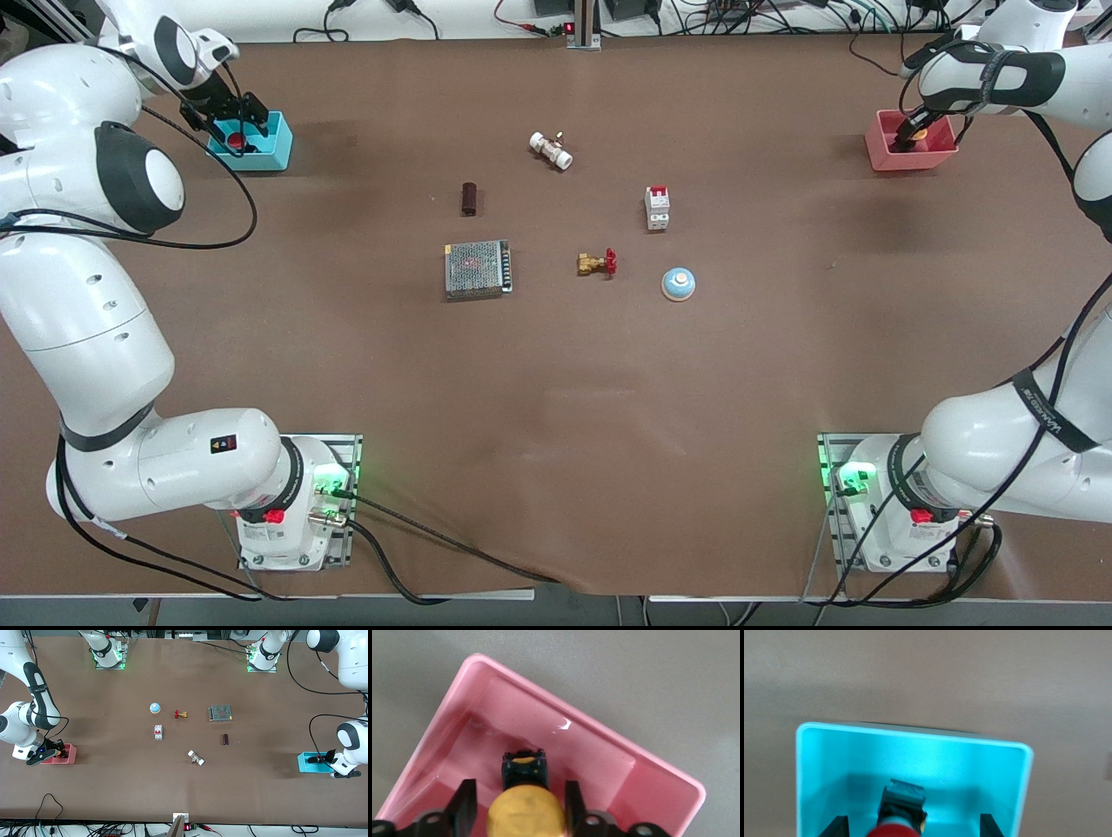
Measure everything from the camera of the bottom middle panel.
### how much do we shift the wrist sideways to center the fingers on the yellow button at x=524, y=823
3 mm right or so.

